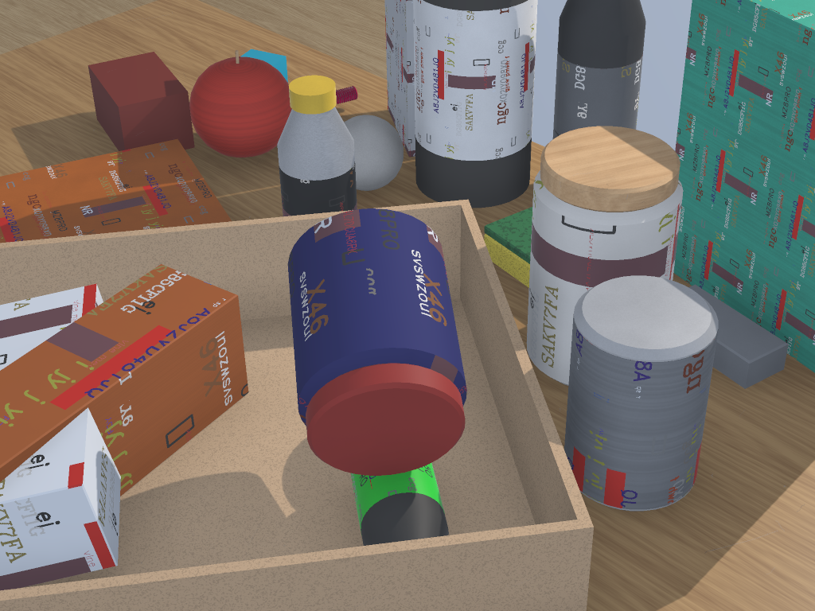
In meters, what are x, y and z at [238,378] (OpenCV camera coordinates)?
(-0.101, 0.043, 0.786)

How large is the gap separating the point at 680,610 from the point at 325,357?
0.717ft

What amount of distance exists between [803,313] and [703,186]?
10.6 cm

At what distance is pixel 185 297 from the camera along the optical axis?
0.757 meters

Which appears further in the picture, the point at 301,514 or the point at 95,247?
the point at 95,247

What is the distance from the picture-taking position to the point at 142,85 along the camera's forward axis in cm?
104.9

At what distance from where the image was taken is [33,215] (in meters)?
0.948

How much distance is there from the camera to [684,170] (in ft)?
2.823

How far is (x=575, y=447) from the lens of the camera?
71.2 cm

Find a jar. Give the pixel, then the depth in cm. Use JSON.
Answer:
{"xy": [596, 227], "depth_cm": 72.9}

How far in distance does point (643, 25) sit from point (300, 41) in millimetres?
2402

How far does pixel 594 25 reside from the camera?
894 millimetres

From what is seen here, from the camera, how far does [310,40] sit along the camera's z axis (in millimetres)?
3235

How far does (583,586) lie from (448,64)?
1.401ft

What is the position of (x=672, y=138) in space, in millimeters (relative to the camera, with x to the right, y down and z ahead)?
(283, -178, 1407)

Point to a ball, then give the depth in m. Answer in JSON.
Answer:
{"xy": [375, 151], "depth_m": 0.968}

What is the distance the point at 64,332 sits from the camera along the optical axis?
0.730m

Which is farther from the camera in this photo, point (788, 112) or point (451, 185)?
point (451, 185)

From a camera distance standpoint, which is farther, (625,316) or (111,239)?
(111,239)
